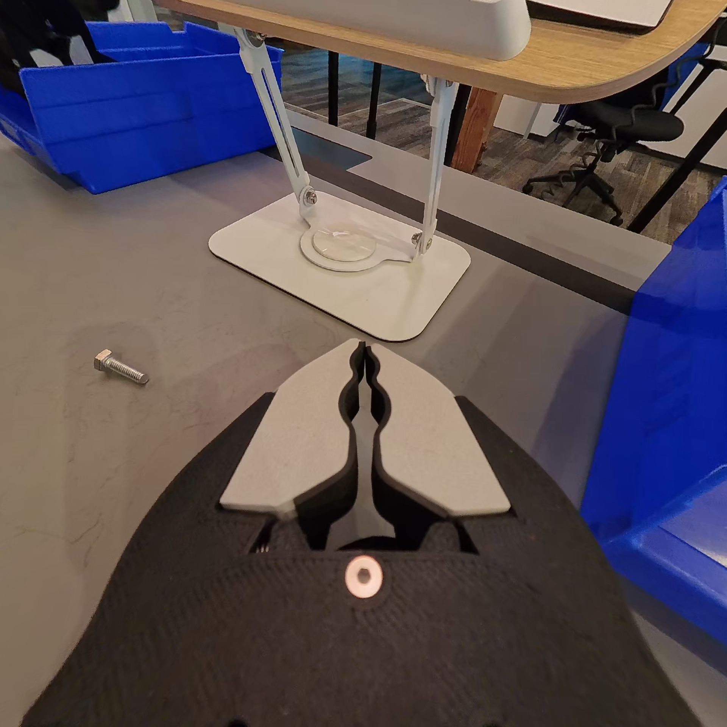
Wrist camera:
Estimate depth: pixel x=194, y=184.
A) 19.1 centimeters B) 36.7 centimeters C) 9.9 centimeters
B
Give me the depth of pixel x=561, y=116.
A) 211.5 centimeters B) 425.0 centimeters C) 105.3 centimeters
A
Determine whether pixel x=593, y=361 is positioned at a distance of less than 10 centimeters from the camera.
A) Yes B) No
B
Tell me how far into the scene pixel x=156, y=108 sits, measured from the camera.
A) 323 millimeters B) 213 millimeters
A
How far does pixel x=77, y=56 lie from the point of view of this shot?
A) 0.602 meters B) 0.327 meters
B
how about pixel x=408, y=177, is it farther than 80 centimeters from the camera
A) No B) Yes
A
